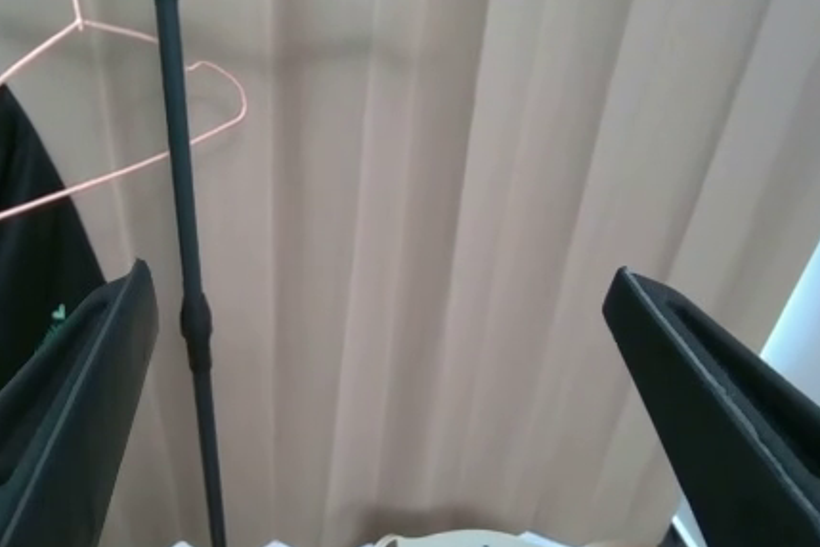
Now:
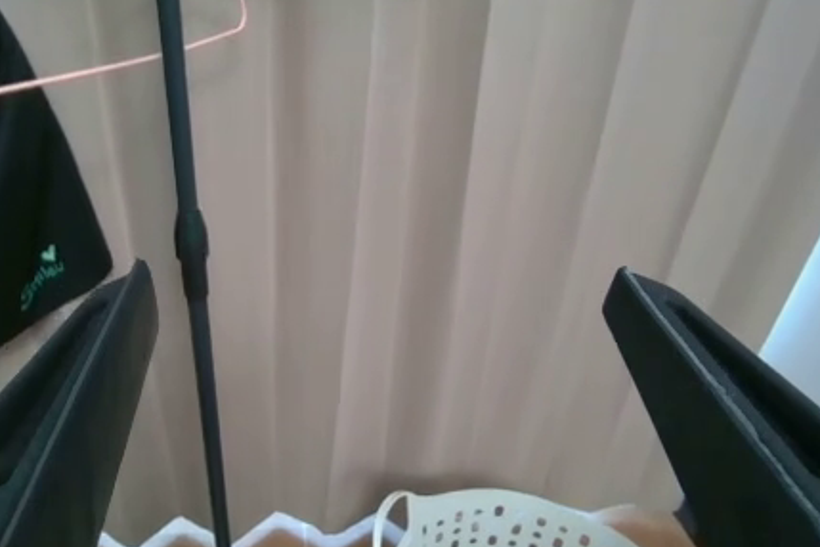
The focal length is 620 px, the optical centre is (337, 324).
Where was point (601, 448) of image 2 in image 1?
[585, 483]
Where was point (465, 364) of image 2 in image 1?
[455, 408]
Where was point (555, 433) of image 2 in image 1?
[541, 469]
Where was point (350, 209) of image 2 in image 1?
[346, 269]
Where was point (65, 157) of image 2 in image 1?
[78, 229]
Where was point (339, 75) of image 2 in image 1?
[336, 149]
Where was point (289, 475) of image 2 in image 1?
[286, 506]
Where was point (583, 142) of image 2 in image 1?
[568, 208]
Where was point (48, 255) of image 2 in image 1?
[58, 314]
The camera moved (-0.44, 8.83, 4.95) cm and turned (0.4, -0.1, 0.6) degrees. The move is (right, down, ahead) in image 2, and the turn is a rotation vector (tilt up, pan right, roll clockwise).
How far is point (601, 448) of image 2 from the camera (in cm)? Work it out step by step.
In image 1: (585, 483)
Lens distortion: small
Corrected for the turn = (585, 483) rotated by (-0.4, 0.1, -0.6) degrees = (588, 485)
Parallax in y = 485 − 448 = 37 px
Pixels from centre = 485 − 324 = 161 px
Depth = (focal length × move down − pixels from centre × move ahead) / parallax = (620 × 8.83 − 161 × 4.95) / 37 = (5474.6 − 796.95) / 37 = 4677.65 / 37 = 126.4 cm
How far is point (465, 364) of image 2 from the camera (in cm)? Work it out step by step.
In image 1: (455, 408)
Lens distortion: small
Corrected for the turn = (455, 408) rotated by (-0.4, 0.1, -0.6) degrees = (457, 411)
Parallax in y = 411 − 364 = 47 px
Pixels from centre = 411 − 324 = 87 px
Depth = (focal length × move down − pixels from centre × move ahead) / parallax = (620 × 8.83 − 87 × 4.95) / 47 = (5474.6 − 430.65) / 47 = 5043.95 / 47 = 107.3 cm
